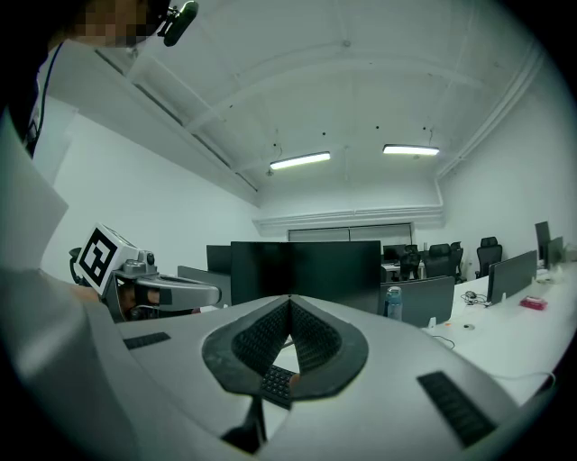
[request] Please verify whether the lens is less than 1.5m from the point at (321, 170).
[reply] No
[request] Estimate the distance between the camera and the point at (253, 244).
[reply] About 0.53m
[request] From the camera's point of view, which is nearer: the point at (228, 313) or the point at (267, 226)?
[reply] The point at (228, 313)
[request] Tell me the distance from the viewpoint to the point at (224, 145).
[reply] About 2.76m
